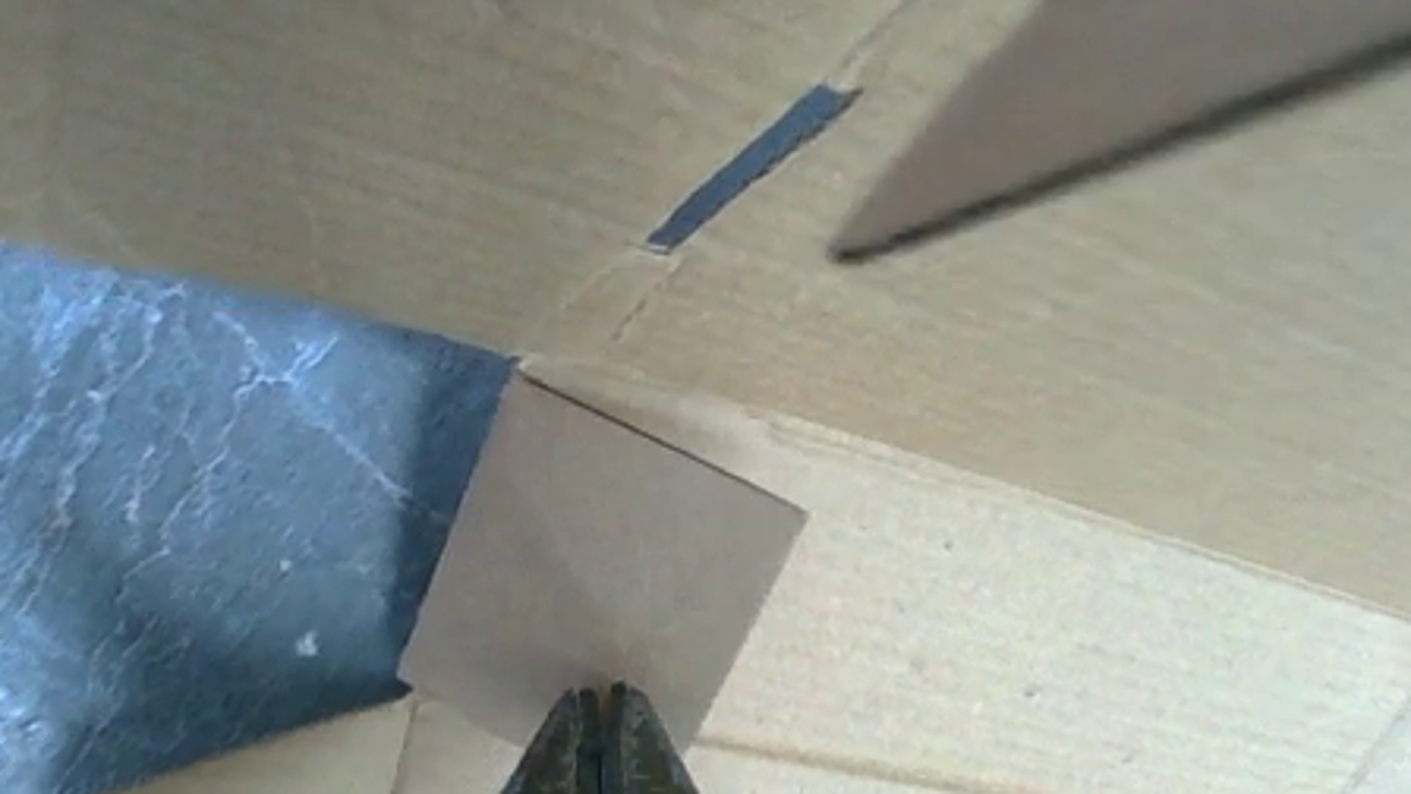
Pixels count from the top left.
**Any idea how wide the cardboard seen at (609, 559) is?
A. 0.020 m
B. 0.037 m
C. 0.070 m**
B

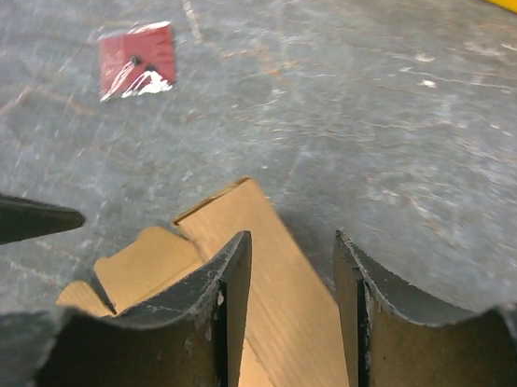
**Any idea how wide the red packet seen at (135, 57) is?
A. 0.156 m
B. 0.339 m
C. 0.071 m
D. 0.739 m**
C

